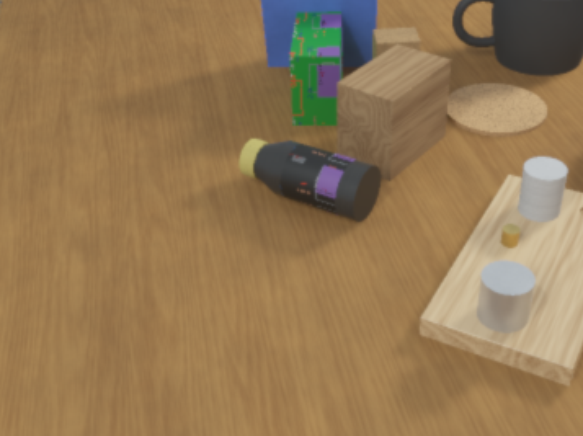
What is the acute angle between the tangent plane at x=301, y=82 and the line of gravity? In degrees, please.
0 deg.

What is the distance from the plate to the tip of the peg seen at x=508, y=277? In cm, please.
3.0 cm.

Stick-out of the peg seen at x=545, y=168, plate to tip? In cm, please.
3.6 cm.

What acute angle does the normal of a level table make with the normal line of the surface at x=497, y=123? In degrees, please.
1 deg.

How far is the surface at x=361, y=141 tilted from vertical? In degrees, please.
0 deg.

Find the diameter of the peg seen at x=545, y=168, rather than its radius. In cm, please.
2.9 cm.

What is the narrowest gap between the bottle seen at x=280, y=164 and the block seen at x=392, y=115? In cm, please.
2.9 cm.

